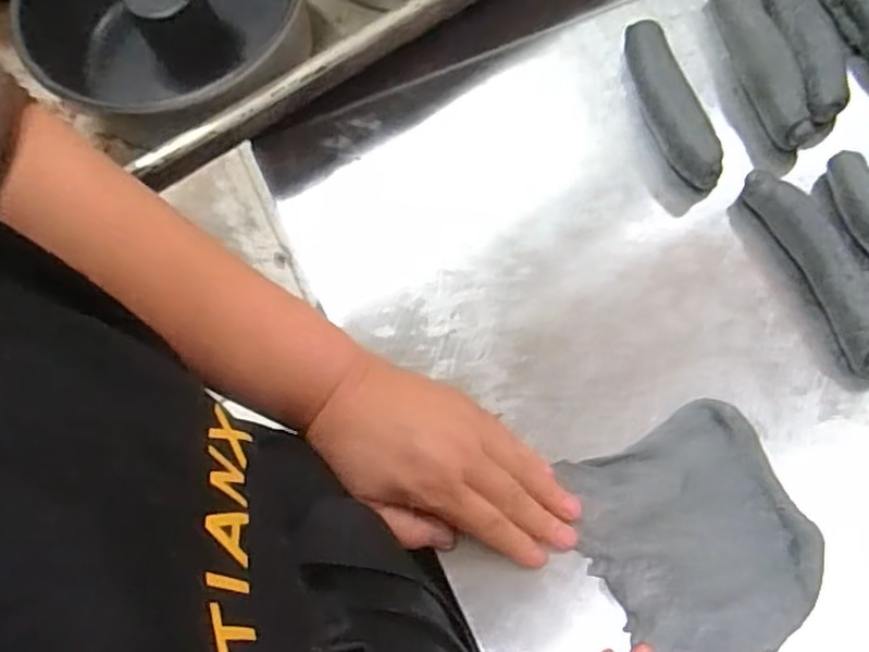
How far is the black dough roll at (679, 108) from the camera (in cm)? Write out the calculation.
Endpoints: (628, 26), (711, 191)
Real span ≈ 12.1 cm
Span in the image = √((711 − 628)² + (191 − 26)²) = 185 px
Focal length ≈ 710 px
Distance = focal length × real span / span in the image = 710 × 12.1 / 185 = 46.4 cm
